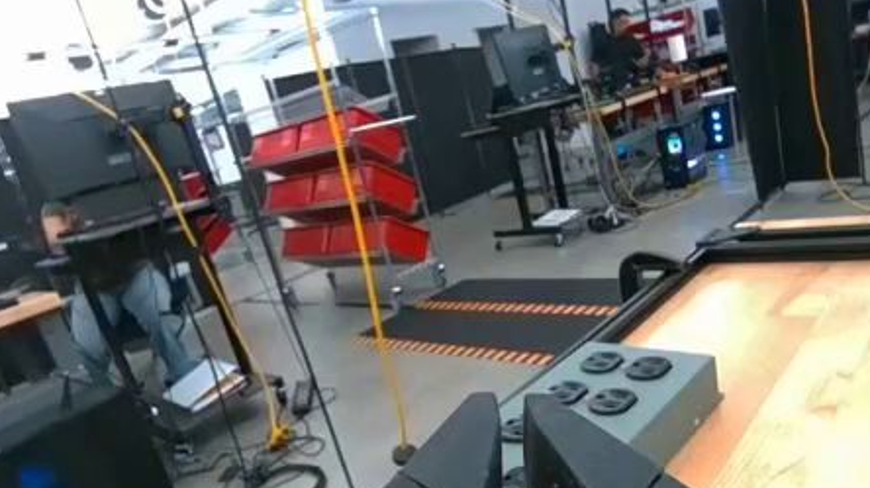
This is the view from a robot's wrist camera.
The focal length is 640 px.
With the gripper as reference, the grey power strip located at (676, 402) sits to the right.
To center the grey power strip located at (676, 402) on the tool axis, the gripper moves 12.9 cm right and 14.6 cm down.
